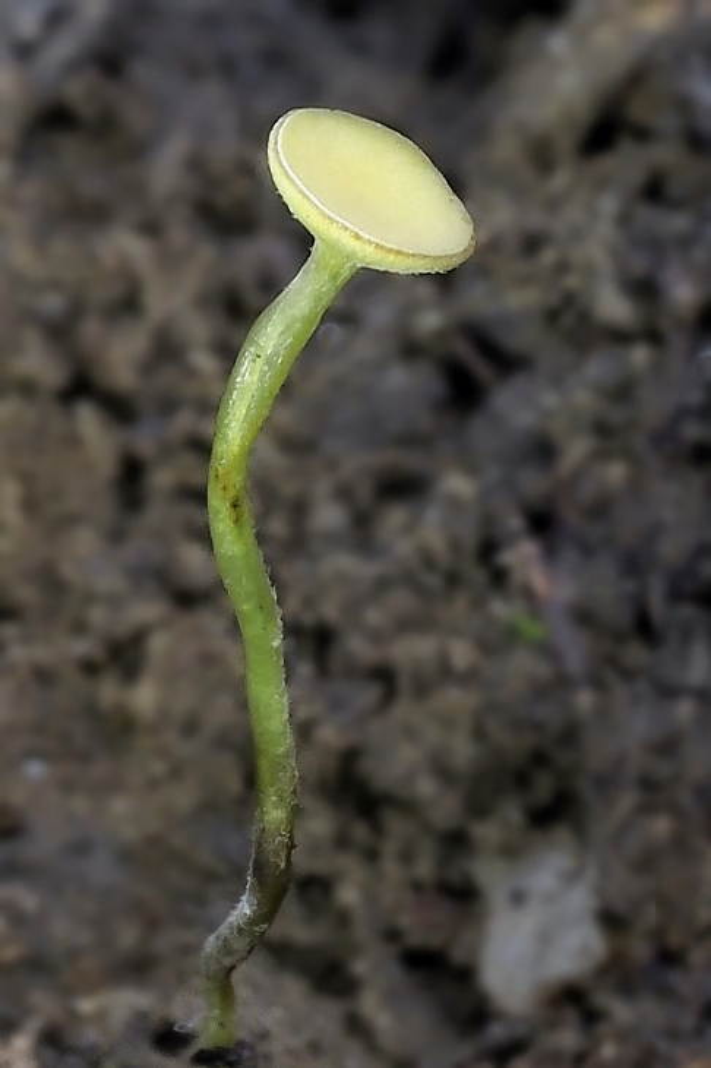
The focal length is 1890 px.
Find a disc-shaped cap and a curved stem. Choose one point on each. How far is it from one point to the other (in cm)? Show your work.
Disc-shaped cap: at (367, 192), depth ~ 3.8 cm
Curved stem: at (261, 616), depth ~ 4.3 cm
Difference across the image ~ 0.9 cm
Depth difference = 4.3 - 3.8 = 0.5 cm
Total distance = sqrt(difference across the image**2 + depth difference**2) = sqrt(0.9**2 + 0.5**2) = 1.0 cm
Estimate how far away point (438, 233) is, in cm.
3.8
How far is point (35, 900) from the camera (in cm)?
5.6
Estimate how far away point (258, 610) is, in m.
0.043
